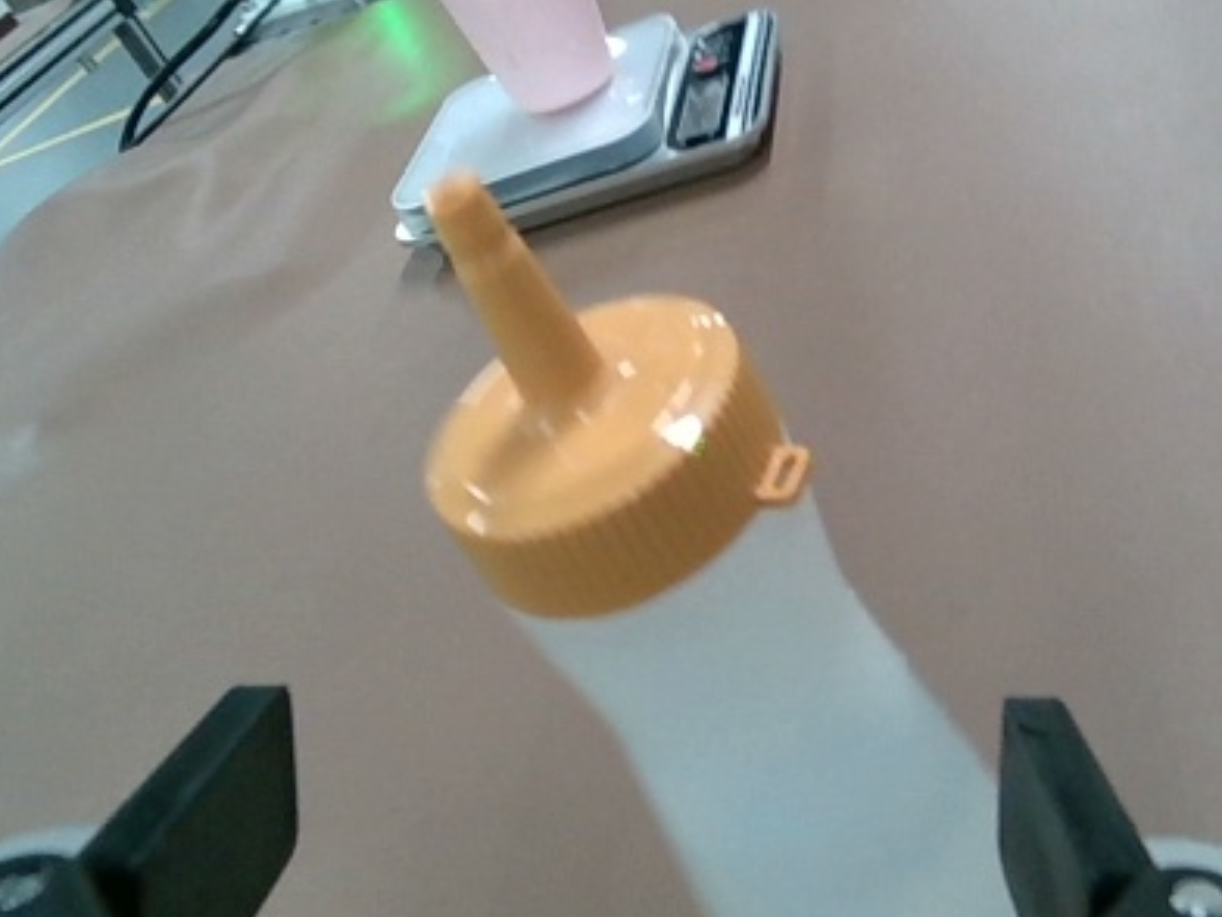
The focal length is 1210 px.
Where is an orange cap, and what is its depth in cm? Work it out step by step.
Location: (600, 463)
Endpoints: (431, 190), (687, 574)
Apparent size = sqrt((687 - 431)^2 + (574 - 190)^2) = 462 px
True size: about 6.4 cm
Distance from the camera = focal length * true size / apparent size = 1210 * 6.4 / 462 = 16.8 cm
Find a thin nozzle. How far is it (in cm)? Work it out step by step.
Location: (547, 350)
Endpoints: (441, 181), (580, 407)
Apparent size = sqrt((580 - 441)^2 + (407 - 181)^2) = 265 px
True size: about 3.8 cm
Distance from the camera = focal length * true size / apparent size = 1210 * 3.8 / 265 = 17.4 cm
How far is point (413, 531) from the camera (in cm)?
44.3
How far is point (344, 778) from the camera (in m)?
0.357
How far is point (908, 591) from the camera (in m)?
0.333
